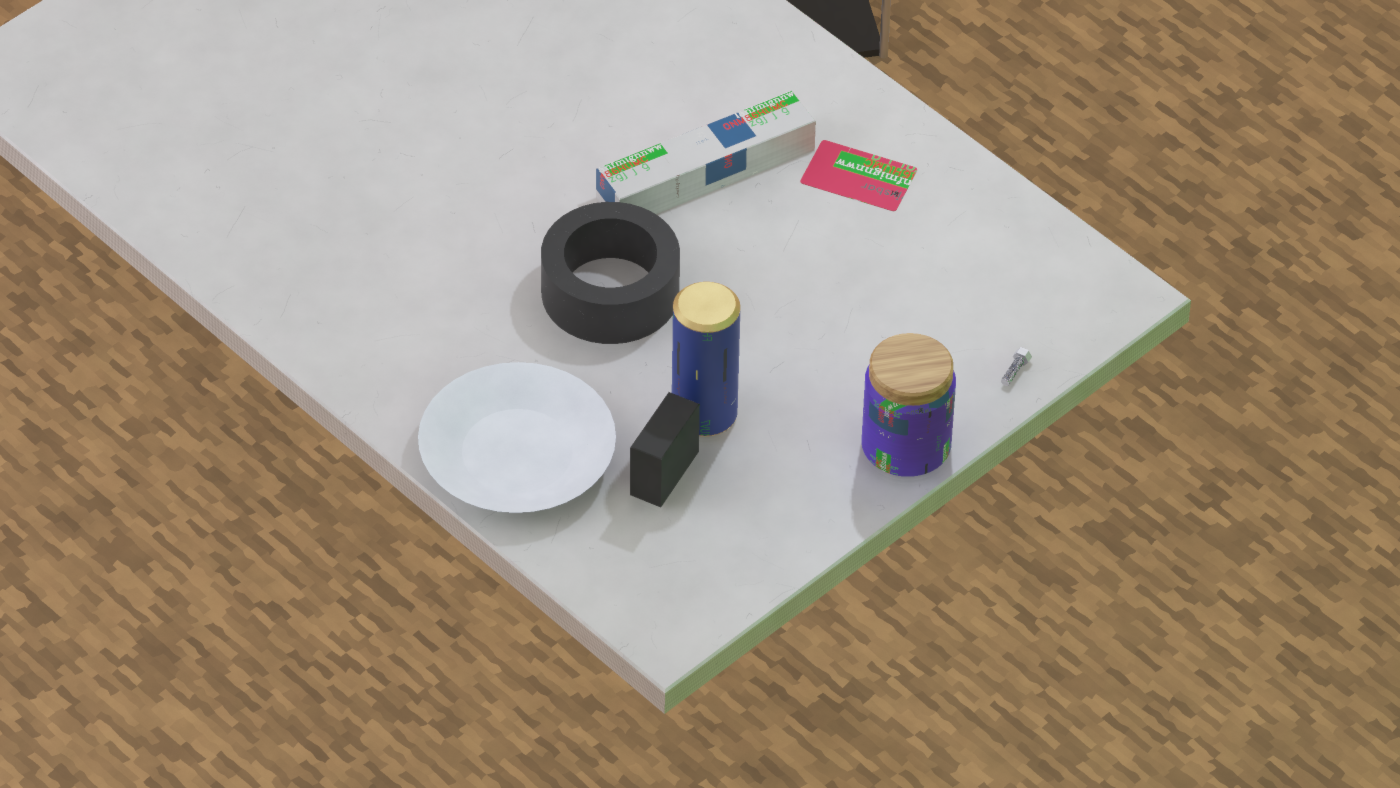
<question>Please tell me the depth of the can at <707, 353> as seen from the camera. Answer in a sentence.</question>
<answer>It's about 4.25 metres away.</answer>
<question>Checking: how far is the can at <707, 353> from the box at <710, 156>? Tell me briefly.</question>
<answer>About 0.29 metres.</answer>
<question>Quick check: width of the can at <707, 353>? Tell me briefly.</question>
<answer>The can at <707, 353>: about 0.05 metres.</answer>
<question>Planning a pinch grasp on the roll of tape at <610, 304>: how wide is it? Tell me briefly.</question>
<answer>0.11 metres wide.</answer>
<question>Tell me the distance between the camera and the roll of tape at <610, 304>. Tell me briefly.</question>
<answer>About 4.36 metres from the camera.</answer>
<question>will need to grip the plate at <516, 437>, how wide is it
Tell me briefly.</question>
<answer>About 0.15 metres across.</answer>
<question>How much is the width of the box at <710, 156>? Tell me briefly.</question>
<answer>Roughly 0.05 metres.</answer>
